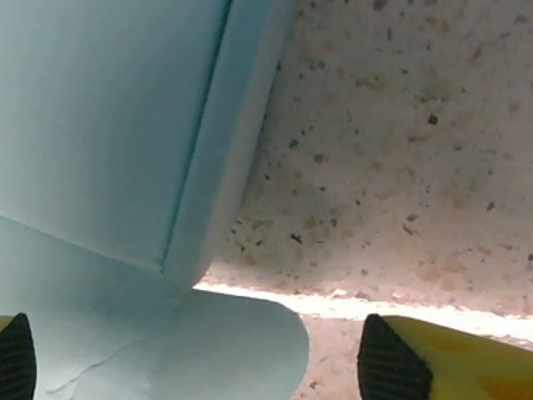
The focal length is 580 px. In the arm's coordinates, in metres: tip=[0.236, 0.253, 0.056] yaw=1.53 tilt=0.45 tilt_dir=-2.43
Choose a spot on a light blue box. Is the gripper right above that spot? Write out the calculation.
Light blue box: at (8, 117)
Where the gripper would land: (259, 249)
Offset right in the picture ~ -0.042 m
Offset up in the picture ~ 0.034 m
Picture right, in the arm's axes = (cos(yaw), sin(yaw)) = (cos(1.53), sin(1.53)) = (0.041, 0.999)
Picture up, in the arm's axes = (-sin(yaw), cos(yaw)) = (-0.999, 0.041)
Move = offset right * picture right + offset up * picture up = -0.042 * (0.041, 0.999) + 0.034 * (-0.999, 0.041) = (-0.036, -0.041) m
New position = tip + move = (0.236, 0.253) + (-0.036, -0.041) = (0.200, 0.212) m
Length of the move = sqrt((-0.036)**2 + (-0.041)**2) = 0.055 m
Lined up (within 0.02 m)? 0.055 >= 0.02, so no
